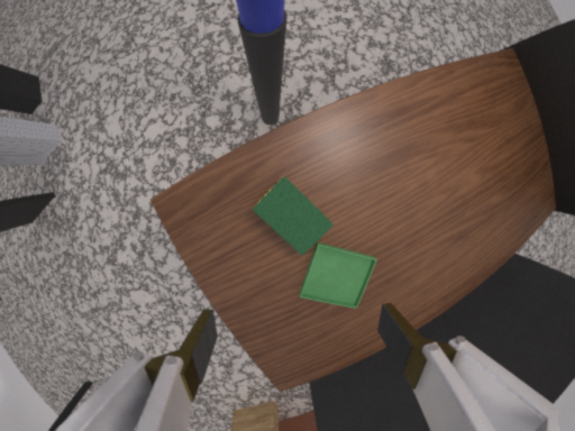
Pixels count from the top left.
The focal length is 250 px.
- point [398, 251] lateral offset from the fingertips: Right by 22 cm
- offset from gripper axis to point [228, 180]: Left by 10 cm, up by 6 cm
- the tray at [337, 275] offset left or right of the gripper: Right by 10 cm
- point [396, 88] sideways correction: Right by 21 cm
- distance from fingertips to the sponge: 27 cm
